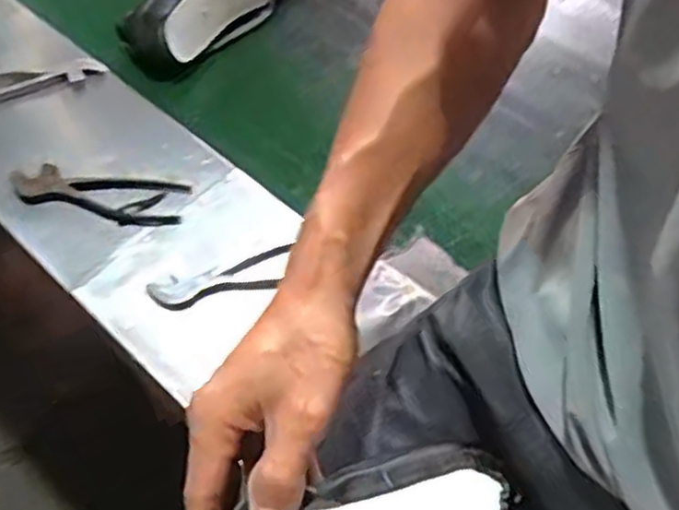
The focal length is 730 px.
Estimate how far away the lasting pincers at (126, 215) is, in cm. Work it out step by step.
Endpoints: (15, 193), (181, 218)
Real size: about 17.9 cm
Size in pixels = sqrt((181 - 15)^2 + (218 - 193)^2) = 168 px
Distance = focal length * real size / size in pixels = 730 * 17.9 / 168 = 77.8 cm
